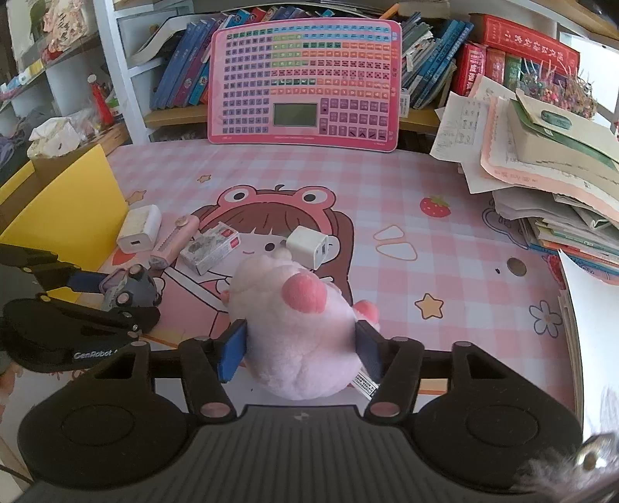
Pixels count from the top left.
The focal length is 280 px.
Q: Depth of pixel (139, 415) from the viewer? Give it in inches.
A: 2
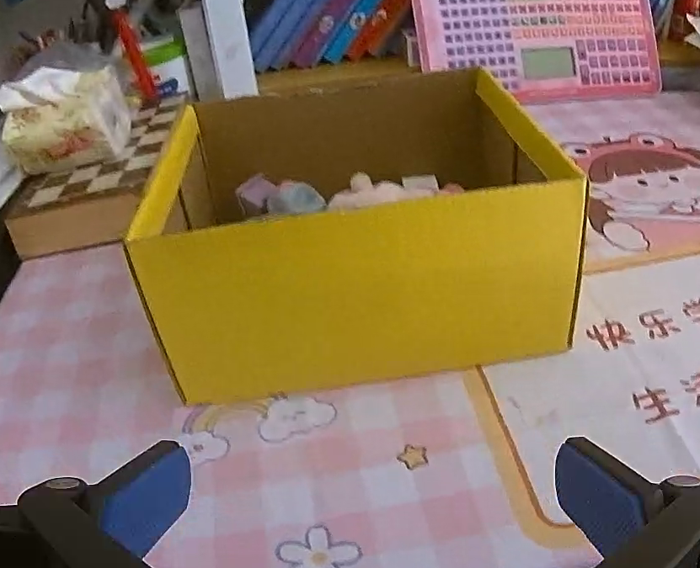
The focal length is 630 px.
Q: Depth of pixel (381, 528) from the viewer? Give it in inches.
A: 11
